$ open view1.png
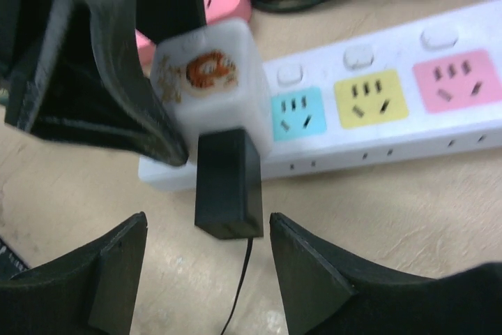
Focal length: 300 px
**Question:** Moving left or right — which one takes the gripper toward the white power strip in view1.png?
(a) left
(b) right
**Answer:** (b)

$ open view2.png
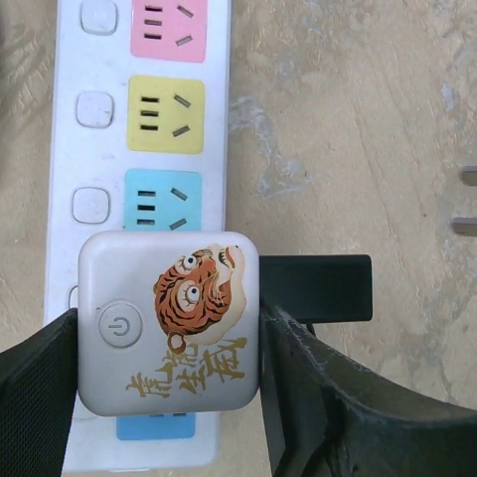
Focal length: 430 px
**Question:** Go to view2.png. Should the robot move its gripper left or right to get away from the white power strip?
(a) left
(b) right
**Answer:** (b)

